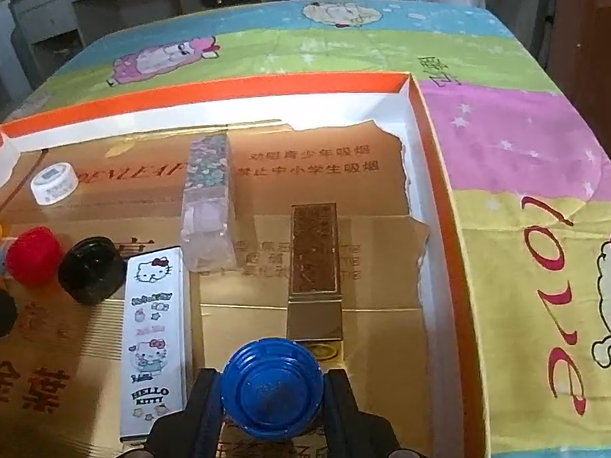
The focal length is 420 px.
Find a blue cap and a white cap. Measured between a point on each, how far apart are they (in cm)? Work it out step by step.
Blue cap: pixel (273, 382), depth ≈ 11.9 cm
White cap: pixel (56, 181), depth ≈ 21.9 cm
Difference in the image plane ≈ 15.6 cm
Depth difference = 21.9 - 11.9 = 10.0 cm
Distance = sqrt(difference in the image plane^2 + depth difference^2) = sqrt(15.6^2 + 10.0^2) = 18.5 cm
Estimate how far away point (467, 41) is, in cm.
32.1
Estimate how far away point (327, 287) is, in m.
0.139
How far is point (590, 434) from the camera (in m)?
0.108
